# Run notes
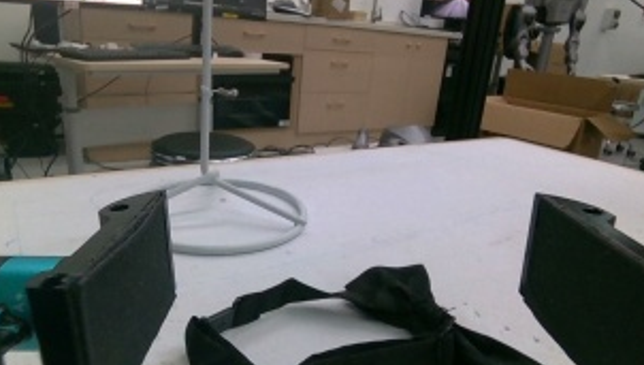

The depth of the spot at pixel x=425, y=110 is 3.96 m.
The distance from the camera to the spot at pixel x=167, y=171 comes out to 0.43 m.
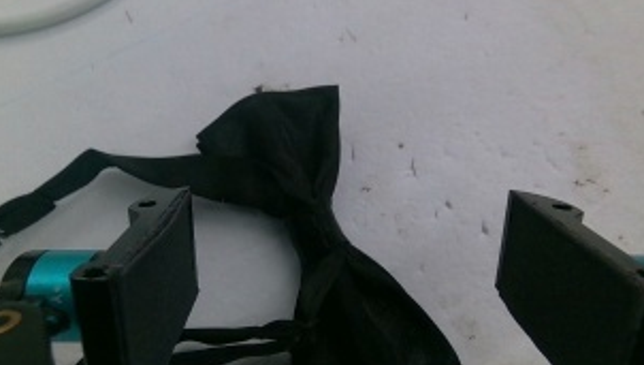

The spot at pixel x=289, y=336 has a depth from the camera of 0.12 m.
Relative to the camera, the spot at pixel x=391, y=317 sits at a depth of 0.13 m.
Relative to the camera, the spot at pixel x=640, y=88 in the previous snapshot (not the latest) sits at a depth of 1.96 m.
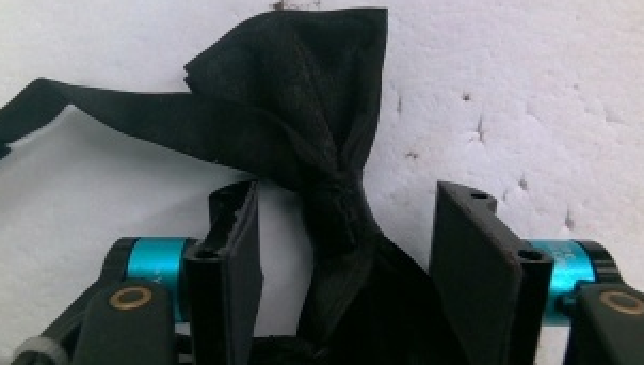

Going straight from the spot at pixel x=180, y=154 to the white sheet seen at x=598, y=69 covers 0.11 m.
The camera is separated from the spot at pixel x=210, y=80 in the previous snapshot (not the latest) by 0.16 m.
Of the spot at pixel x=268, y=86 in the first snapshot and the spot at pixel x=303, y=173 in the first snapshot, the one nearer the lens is the spot at pixel x=303, y=173 in the first snapshot.
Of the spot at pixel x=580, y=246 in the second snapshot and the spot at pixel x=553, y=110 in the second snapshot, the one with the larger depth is the spot at pixel x=553, y=110 in the second snapshot.
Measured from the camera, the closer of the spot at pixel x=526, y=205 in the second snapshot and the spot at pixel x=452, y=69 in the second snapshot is the spot at pixel x=526, y=205 in the second snapshot.
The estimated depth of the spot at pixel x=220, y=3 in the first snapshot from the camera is 1.91 m.
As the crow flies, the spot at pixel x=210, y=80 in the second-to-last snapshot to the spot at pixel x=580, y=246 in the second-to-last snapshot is 0.13 m.
